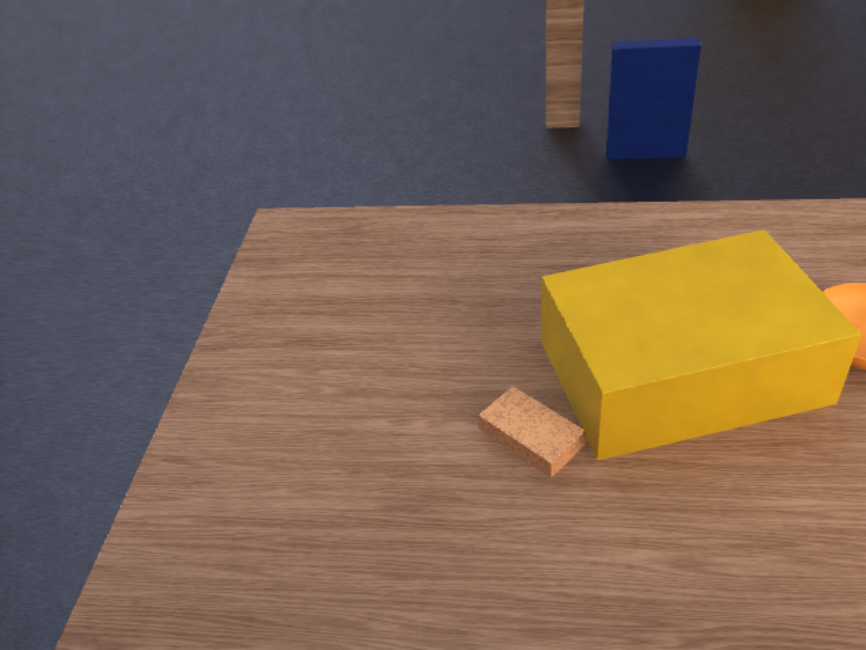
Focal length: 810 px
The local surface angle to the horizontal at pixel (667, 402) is 90 degrees.
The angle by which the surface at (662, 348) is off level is 0 degrees.
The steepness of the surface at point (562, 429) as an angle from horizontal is 0 degrees.
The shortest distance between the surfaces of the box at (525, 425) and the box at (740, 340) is 0.4 centimeters.
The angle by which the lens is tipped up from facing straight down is 48 degrees.
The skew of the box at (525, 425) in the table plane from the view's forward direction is 41 degrees.
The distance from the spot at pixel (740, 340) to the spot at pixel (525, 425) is 19.8 centimeters.
